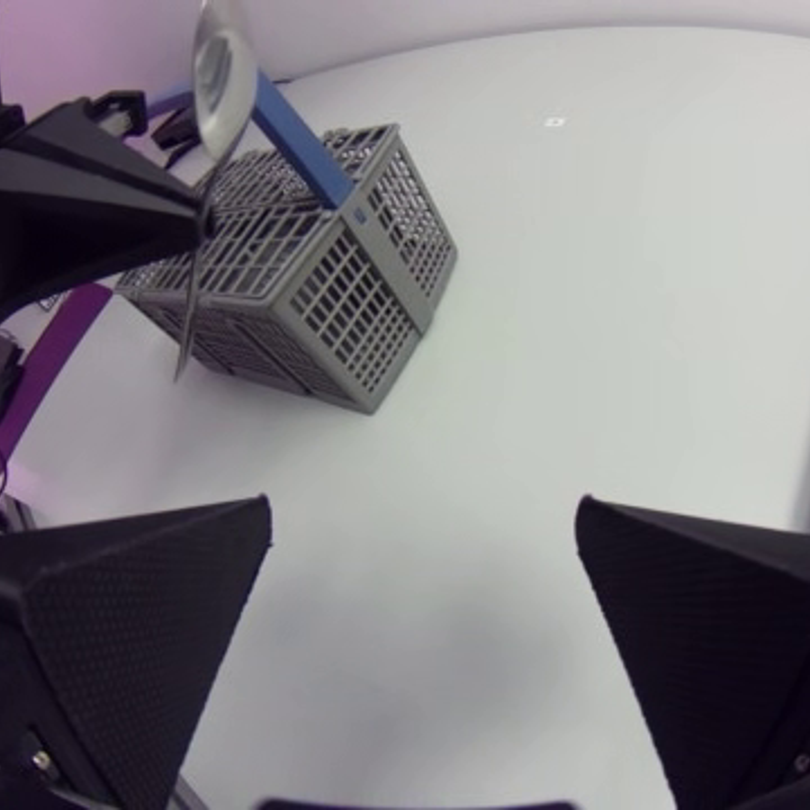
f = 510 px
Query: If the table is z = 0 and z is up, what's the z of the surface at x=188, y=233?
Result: 0.201 meters
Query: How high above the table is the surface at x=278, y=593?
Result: 0.000 meters
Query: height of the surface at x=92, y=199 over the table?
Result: 0.225 meters
